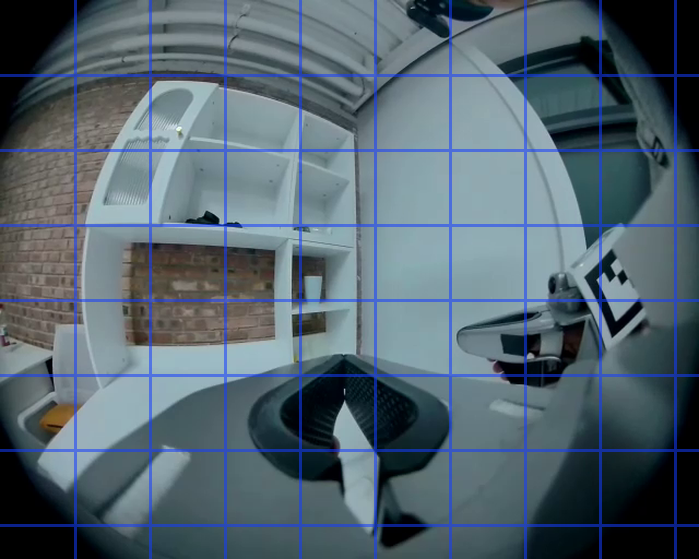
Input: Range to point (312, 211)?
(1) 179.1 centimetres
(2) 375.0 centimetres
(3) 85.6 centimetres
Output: (3)
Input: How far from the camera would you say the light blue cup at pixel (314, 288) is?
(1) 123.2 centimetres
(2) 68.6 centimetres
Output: (2)
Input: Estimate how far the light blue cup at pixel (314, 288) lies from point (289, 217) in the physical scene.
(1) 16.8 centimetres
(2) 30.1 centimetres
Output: (2)
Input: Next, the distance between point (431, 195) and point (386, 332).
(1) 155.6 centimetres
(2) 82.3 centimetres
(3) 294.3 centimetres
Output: (2)
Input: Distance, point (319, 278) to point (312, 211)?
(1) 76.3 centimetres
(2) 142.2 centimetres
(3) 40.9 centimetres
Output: (3)
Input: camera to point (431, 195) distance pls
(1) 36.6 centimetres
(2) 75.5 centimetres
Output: (2)
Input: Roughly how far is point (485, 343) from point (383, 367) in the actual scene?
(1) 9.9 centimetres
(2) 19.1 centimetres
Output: (1)
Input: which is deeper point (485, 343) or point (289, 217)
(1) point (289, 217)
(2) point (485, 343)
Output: (1)
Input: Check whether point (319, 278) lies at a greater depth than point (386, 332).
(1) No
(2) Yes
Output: (1)
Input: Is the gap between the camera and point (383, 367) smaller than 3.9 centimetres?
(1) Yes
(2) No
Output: (2)
